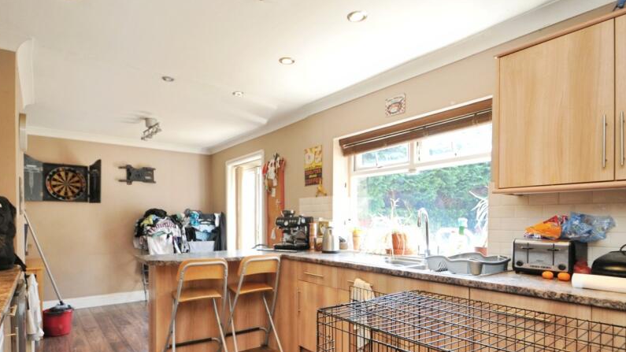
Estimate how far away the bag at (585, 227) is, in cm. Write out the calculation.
Edge pixels: (562, 223), (612, 228)
Actual size ~ 25.3 cm
Apparent size = sqrt((612 - 562)**2 + (228 - 223)**2) = 50 px
Focal length ~ 340 px
Distance = focal length * actual size / apparent size = 340 * 25.3 / 50 = 172.0 cm
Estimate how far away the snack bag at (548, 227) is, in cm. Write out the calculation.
Edge pixels: (525, 228), (562, 231)
Actual size ~ 20.3 cm
Apparent size = sqrt((562 - 525)**2 + (231 - 228)**2) = 37 px
Distance = focal length * actual size / apparent size = 340 * 20.3 / 37 = 186.5 cm
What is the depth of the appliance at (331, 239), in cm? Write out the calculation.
Edge pixels: (330, 225), (330, 253)
Actual size ~ 24.7 cm
Apparent size = 253 - 225 = 28 px
Distance = focal length * actual size / apparent size = 340 * 24.7 / 28 = 299.9 cm
